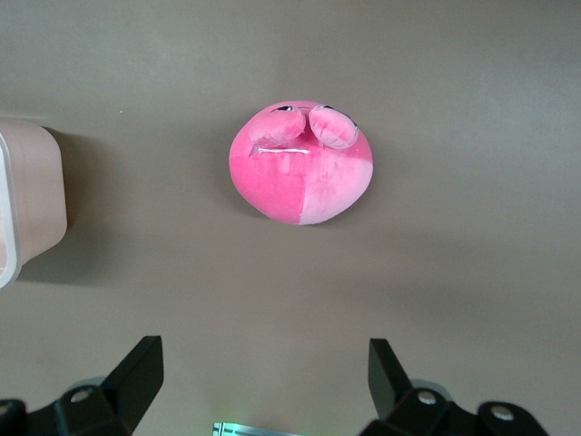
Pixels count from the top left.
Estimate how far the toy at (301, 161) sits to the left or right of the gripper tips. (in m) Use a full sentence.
The sideways correction needed to align the end effector with the toy at (301, 161) is 0.023 m right.

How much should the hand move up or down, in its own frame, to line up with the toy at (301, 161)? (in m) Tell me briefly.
You'd move 0.098 m up.

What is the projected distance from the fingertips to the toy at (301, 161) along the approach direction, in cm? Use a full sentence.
In the pointing direction, the distance still to close between the jaws and the toy at (301, 161) is 24.9 cm.

